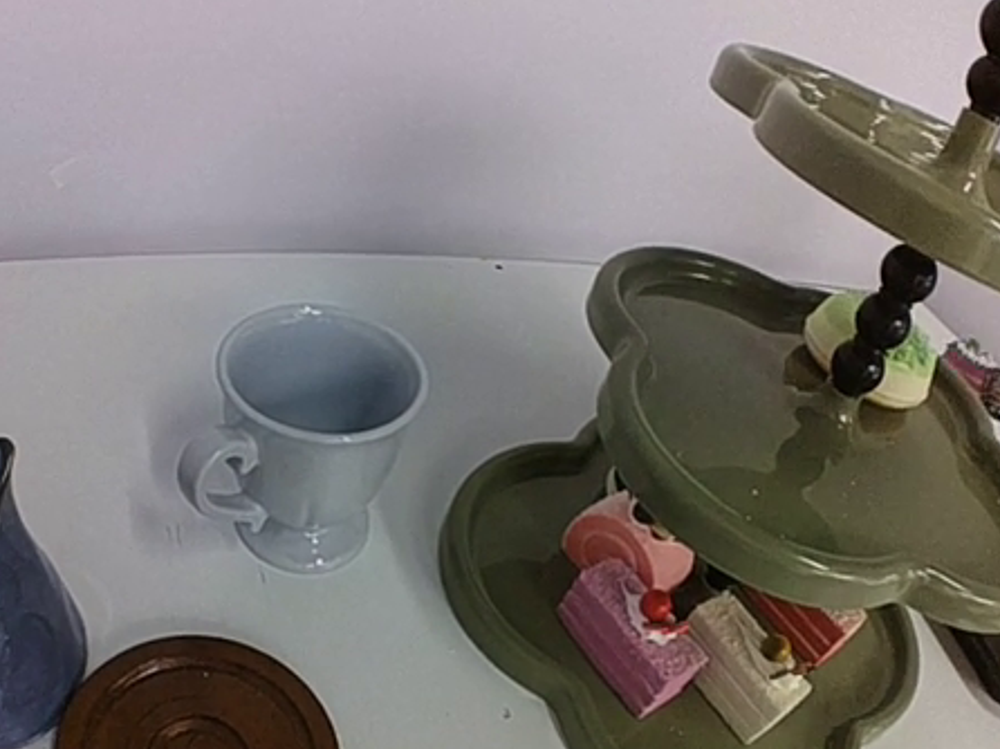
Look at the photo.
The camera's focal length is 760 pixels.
Is the horizontal gap from the brown saucer seen at (193, 734) to the left edge bigger than half the image width? Return JSON. -> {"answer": "no"}
Bucketing x into two bins where bin 0 is the right half, which does the brown saucer seen at (193, 734) fall in, column 1 or column 0? Return JSON. -> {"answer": "column 1"}
If the arm on the image's right takes whichever of the two is further right, which does it take, the pink cake seen at (608, 532) or the pale mug seen at (323, 386)? Return JSON. -> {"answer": "the pink cake"}
Shifting my gaze from the pink cake seen at (608, 532) to the pale mug seen at (323, 386) in this shot, do my eyes move left or right? Return JSON. -> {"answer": "left"}
